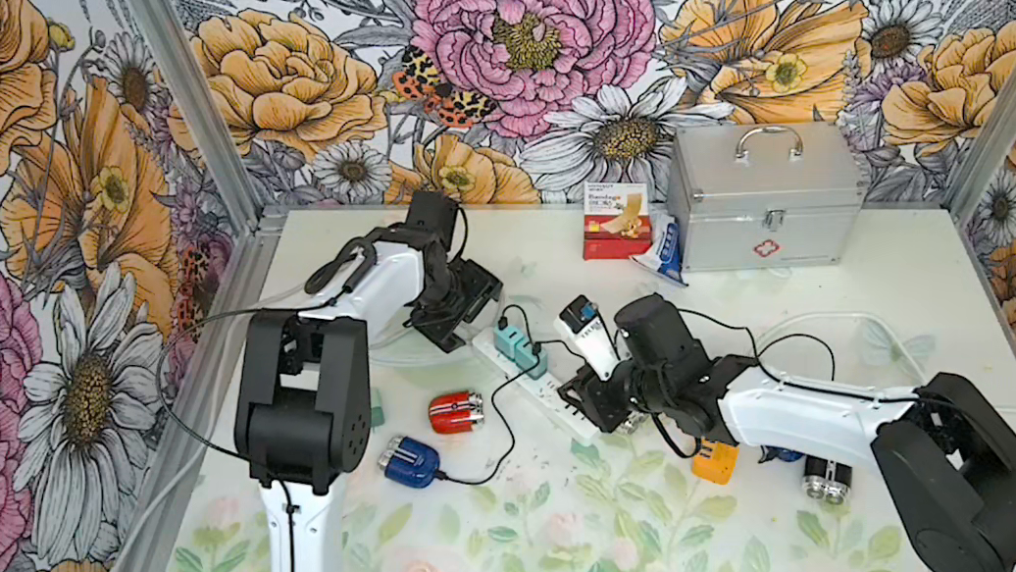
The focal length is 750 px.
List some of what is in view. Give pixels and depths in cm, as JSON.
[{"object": "blue white tissue pack", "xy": [663, 257], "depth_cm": 112.6}, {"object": "teal USB charger", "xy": [511, 343], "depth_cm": 98.8}, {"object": "red white bandage box", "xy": [617, 221], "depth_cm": 116.9}]
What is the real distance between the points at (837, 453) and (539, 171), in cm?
75.4
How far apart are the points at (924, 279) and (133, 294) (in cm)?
112.4
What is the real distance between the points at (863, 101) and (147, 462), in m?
1.137
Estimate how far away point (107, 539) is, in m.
0.903
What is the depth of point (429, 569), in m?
0.866
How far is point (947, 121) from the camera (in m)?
1.152
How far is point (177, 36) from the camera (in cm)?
100.7
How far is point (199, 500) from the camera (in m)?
0.926
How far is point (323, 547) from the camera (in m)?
0.616
